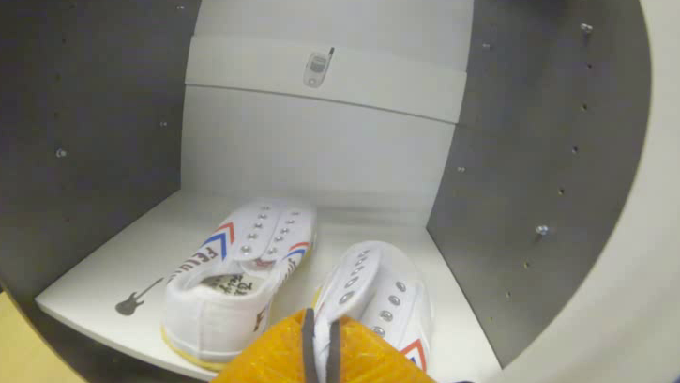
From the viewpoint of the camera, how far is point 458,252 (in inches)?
11.35

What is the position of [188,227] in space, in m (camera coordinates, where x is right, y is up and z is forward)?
(-0.157, -0.044, 0.291)

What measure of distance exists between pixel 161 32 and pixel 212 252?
0.844ft

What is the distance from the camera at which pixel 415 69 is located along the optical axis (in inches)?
12.73

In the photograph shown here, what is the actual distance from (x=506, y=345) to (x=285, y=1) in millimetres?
439

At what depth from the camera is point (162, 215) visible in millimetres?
303

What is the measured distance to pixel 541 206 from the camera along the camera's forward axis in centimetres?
17.8

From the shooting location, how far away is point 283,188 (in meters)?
0.378

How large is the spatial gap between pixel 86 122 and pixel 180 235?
0.154 m

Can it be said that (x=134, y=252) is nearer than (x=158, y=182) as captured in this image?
Yes

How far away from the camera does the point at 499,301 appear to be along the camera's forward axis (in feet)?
0.644

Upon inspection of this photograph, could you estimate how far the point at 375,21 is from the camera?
0.998 ft

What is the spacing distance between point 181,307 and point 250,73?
11.69 inches

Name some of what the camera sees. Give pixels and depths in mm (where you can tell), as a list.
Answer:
- white back panel (327, 136): 352 mm
- small guitar sticker (133, 301): 172 mm
- white cabinet door (673, 212)

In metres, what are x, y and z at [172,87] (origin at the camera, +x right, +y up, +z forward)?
(-0.192, 0.137, 0.298)

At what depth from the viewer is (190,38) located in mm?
298

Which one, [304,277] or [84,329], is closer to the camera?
[84,329]

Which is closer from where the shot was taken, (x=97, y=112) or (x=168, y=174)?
(x=97, y=112)
